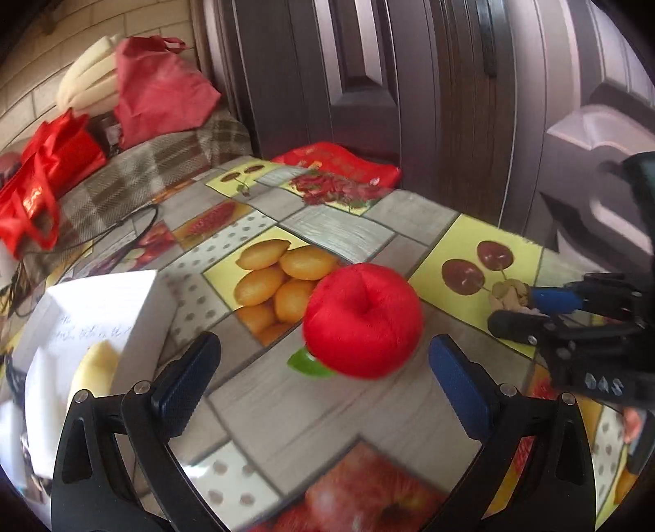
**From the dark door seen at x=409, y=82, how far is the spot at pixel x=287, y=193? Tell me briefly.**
Approximately 14.1 in.

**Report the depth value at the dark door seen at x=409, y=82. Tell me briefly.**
The camera is 15.2 in from the dark door seen at x=409, y=82.

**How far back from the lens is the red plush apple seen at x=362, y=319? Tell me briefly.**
Somewhere near 4.5 in.

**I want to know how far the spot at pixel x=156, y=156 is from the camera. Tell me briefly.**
Approximately 17.8 in.

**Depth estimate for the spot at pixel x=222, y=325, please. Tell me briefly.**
That's 7.1 in.

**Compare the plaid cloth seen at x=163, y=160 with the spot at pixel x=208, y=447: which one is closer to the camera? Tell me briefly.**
The nearer one is the spot at pixel x=208, y=447.

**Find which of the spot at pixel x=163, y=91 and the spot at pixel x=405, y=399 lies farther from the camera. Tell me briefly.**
The spot at pixel x=163, y=91, by depth.

